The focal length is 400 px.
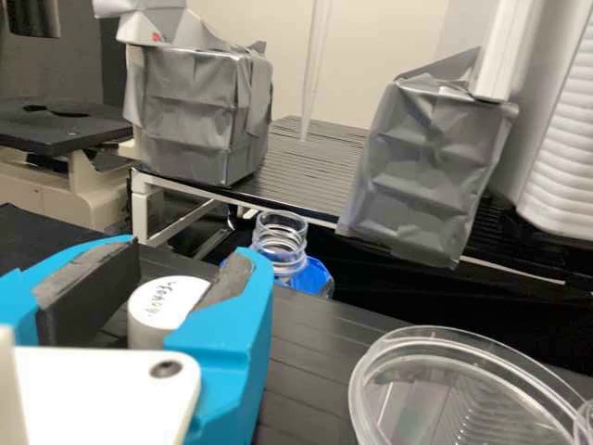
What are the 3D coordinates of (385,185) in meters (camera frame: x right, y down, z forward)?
(0.067, -0.028, 0.300)

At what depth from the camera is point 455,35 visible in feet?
1.598

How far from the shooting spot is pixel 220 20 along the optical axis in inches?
39.97

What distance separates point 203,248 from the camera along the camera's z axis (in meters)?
0.587

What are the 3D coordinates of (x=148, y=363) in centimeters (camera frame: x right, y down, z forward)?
(-2.3, 2.2, 6.4)

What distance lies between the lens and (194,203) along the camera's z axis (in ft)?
1.759

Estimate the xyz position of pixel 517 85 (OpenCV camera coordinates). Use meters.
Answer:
(0.171, -0.106, 0.317)

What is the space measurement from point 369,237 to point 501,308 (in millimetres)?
312

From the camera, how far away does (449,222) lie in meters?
0.295

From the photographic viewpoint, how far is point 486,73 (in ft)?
0.827

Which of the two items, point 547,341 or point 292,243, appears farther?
point 547,341

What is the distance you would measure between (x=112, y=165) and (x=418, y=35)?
73.6 centimetres

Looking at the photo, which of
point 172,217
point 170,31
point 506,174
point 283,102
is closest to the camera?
point 506,174

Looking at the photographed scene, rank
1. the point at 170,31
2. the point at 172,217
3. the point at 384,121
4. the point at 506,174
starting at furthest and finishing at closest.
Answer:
the point at 172,217 > the point at 170,31 > the point at 506,174 > the point at 384,121

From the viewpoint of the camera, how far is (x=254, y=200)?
0.367 m

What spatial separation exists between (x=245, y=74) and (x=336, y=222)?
5.91 inches

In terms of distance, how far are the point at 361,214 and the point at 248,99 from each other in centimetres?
14.7

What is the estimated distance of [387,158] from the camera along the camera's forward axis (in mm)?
293

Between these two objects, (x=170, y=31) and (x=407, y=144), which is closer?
(x=407, y=144)

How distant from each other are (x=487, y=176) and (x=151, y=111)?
27.9 centimetres

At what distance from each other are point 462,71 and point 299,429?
310 millimetres

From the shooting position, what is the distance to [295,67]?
3.227 feet

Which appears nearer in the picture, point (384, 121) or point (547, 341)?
point (384, 121)
